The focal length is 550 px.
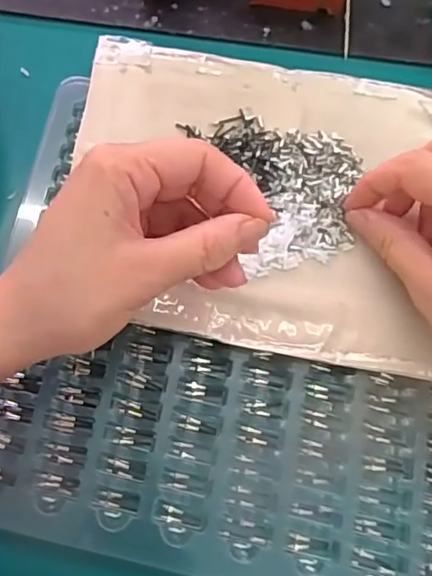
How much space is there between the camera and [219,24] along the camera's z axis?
37.8 centimetres

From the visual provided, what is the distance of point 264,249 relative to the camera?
304 mm

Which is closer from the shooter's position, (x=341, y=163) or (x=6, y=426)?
(x=6, y=426)

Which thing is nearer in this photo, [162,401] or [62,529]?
[62,529]

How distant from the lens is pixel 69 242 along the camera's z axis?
0.21m

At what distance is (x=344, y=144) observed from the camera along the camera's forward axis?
334mm

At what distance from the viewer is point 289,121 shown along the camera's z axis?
336mm

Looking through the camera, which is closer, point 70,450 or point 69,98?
point 70,450

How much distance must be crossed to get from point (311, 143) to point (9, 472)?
0.24 m

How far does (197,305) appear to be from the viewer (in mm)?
291

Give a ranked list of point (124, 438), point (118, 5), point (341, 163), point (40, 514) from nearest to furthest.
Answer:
point (40, 514), point (124, 438), point (341, 163), point (118, 5)

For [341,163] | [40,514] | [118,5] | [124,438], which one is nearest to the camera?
[40,514]

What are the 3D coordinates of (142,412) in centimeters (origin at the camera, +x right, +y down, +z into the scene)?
(-3.9, 6.4, 28.3)

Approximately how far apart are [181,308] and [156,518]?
102 millimetres

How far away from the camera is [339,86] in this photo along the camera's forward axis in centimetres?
35.1

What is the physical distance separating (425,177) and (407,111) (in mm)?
94

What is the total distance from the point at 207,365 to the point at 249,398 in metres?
0.03

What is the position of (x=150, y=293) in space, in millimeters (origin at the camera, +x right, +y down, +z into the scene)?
(-28, 2, 227)

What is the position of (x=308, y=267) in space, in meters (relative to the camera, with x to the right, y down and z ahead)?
(0.047, -0.011, 0.306)

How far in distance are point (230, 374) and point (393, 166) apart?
5.07 inches

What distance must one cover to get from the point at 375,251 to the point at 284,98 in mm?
108

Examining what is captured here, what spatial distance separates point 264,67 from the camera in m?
0.35

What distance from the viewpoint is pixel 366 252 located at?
0.31 meters
